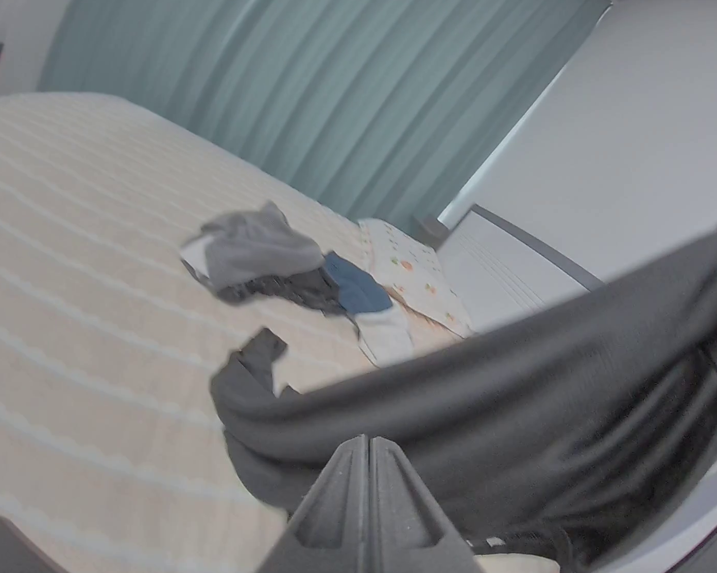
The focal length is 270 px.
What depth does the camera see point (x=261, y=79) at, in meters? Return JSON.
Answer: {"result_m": 1.261}
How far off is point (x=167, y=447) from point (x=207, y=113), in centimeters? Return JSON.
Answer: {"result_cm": 178.9}
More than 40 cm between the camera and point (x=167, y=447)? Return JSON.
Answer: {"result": false}
